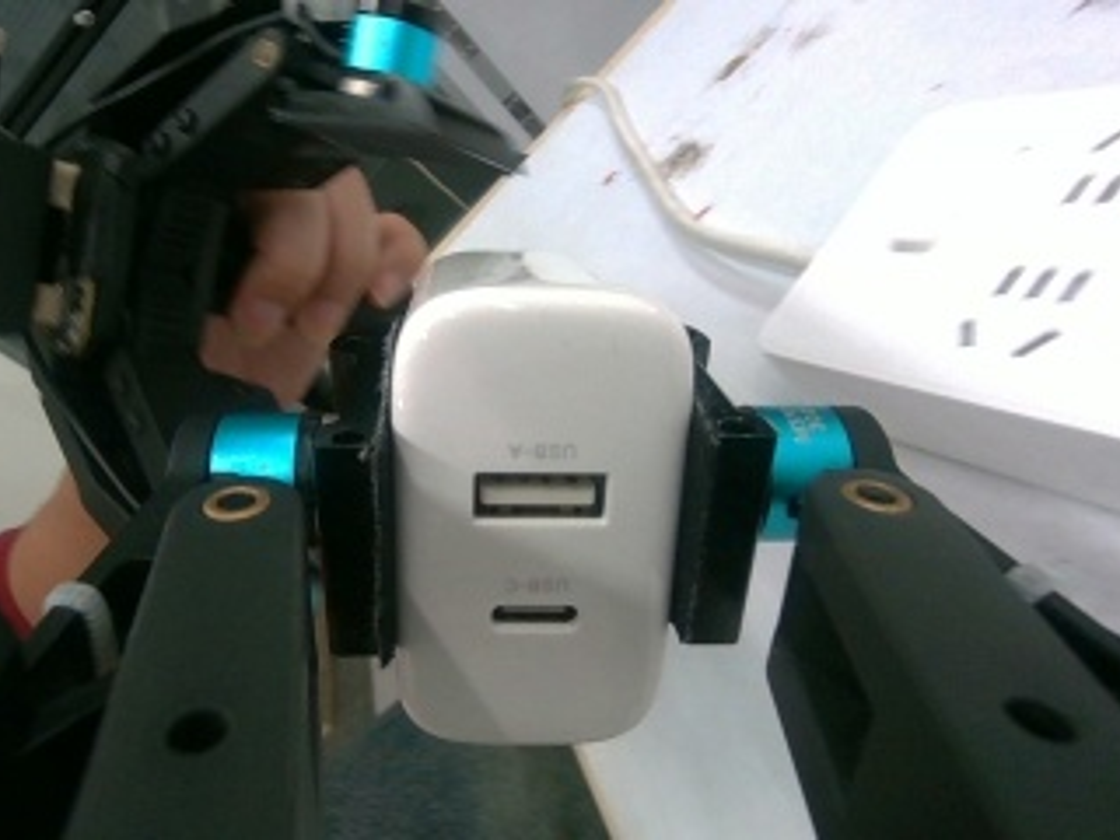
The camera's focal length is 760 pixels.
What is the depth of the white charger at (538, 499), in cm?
9.0
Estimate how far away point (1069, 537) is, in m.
0.152
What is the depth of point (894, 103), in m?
0.273
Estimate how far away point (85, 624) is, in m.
0.067
